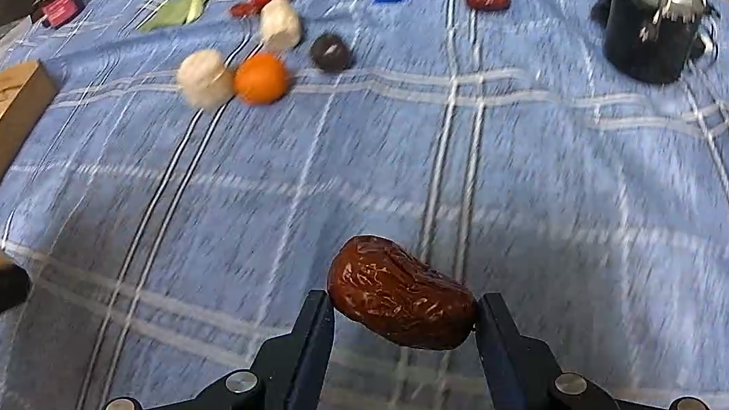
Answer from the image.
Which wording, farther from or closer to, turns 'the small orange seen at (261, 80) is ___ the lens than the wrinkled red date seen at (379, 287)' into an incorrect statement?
closer to
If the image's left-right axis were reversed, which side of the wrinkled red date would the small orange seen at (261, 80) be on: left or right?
right
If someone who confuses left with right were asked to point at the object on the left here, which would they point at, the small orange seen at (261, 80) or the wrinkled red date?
the wrinkled red date
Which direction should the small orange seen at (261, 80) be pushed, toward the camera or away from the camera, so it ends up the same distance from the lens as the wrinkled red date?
toward the camera
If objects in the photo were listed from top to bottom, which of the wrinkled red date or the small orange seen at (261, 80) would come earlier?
the small orange
